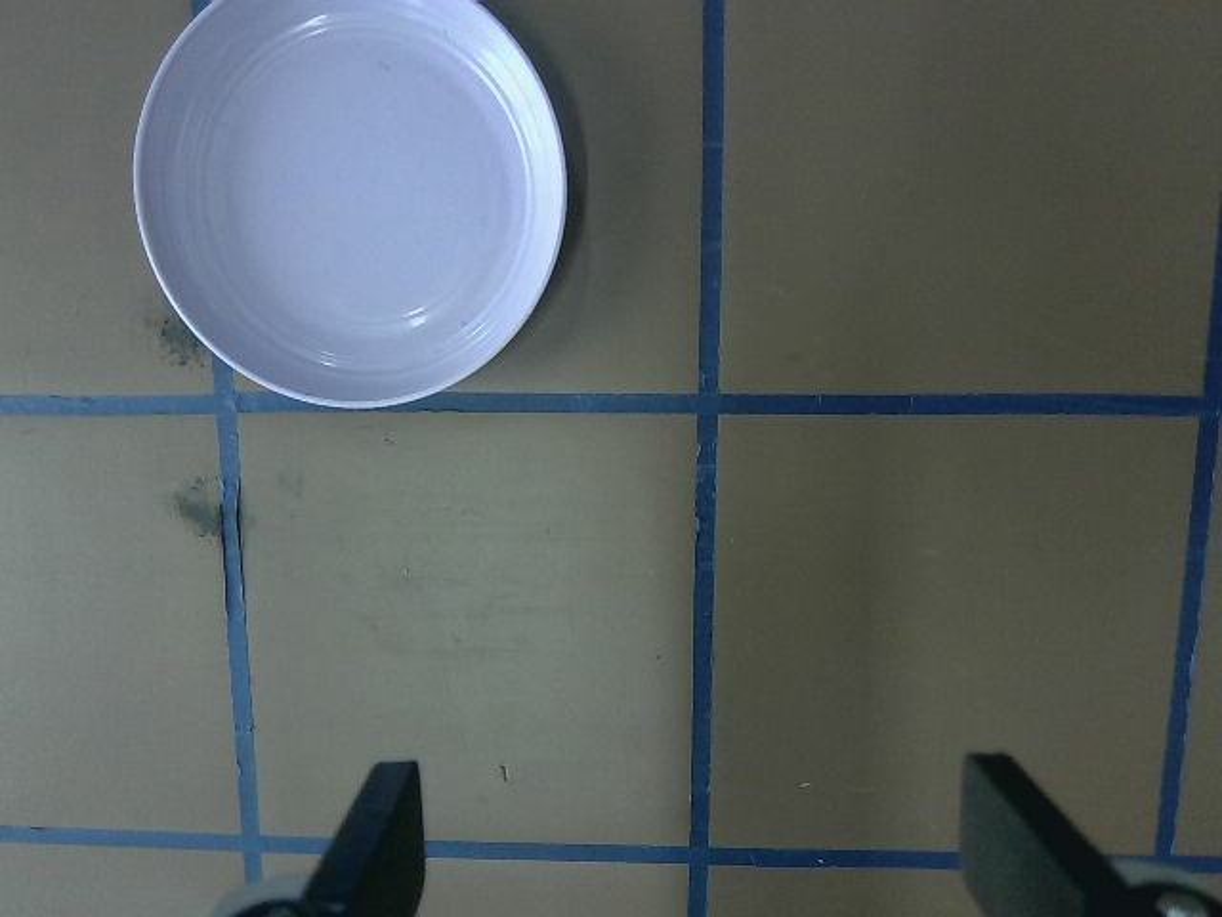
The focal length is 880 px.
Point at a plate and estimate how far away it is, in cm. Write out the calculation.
Location: (348, 201)
Edges: (134, 204), (566, 204)
Apparent span = 566 - 134 = 432 px
Real span ≈ 19.8 cm
Distance from the camera = focal length × real span / apparent span = 880 × 19.8 / 432 = 40.3 cm
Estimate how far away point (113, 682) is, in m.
0.465
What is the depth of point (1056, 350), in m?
0.419
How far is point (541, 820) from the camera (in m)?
0.465
